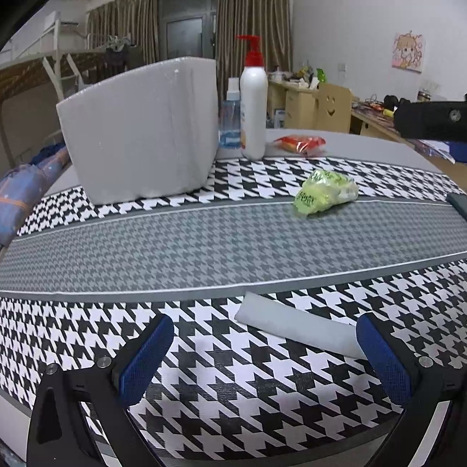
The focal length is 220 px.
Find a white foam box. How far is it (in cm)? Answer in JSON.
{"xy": [140, 129], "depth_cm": 17.8}
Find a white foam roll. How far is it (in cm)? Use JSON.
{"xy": [299, 329], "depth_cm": 14.0}
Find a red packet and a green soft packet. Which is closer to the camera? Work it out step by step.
Red packet: at (300, 144), depth ~ 33.3 cm
Green soft packet: at (326, 192), depth ~ 21.9 cm
Comparison: 21.9 < 33.3
Answer: green soft packet
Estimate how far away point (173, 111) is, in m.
0.17
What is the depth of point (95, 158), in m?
0.19
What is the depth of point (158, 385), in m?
0.11
